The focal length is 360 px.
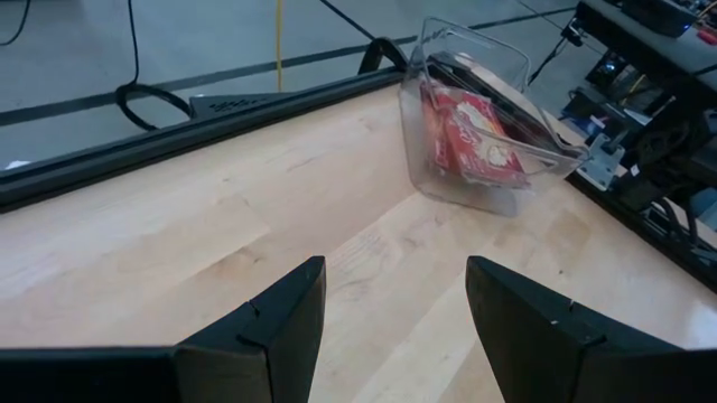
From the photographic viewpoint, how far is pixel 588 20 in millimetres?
874

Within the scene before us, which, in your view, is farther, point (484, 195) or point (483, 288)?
point (484, 195)

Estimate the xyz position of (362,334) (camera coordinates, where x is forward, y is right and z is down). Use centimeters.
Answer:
(28.1, 0.1, 9.9)

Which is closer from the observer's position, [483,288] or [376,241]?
[483,288]

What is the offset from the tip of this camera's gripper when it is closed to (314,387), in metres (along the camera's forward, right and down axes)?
(0.135, -0.042, 0.104)

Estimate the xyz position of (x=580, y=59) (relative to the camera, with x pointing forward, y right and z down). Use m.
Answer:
(3.517, 2.146, -1.429)

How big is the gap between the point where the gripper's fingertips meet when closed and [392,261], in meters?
0.23

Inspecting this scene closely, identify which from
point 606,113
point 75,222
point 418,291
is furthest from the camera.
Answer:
point 606,113

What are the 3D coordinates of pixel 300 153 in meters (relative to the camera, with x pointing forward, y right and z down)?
(0.386, -0.064, -0.055)

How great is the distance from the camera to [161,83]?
1.68m

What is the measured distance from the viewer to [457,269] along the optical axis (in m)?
0.35

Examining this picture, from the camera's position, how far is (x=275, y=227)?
317 mm

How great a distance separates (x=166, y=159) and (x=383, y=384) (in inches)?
10.37

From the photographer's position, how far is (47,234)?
25.0cm

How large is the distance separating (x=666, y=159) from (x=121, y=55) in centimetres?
208.6

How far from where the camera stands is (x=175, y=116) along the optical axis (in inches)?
59.58

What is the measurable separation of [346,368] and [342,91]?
0.33m

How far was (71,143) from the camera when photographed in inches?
51.61

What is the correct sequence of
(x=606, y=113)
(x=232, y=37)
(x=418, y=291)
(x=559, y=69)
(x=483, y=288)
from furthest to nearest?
(x=559, y=69) → (x=606, y=113) → (x=232, y=37) → (x=418, y=291) → (x=483, y=288)

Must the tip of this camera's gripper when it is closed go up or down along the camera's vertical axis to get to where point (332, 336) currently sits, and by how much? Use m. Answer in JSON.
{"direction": "down", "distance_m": 0.079}

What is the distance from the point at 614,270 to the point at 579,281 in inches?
2.84

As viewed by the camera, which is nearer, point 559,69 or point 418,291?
point 418,291

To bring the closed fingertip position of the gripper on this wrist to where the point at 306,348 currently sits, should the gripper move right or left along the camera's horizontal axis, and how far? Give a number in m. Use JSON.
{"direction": "left", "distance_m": 0.023}

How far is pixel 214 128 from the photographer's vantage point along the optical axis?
346 millimetres

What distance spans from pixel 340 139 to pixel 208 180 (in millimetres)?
159

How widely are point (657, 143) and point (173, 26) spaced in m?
2.30

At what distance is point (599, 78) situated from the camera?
10.600ft
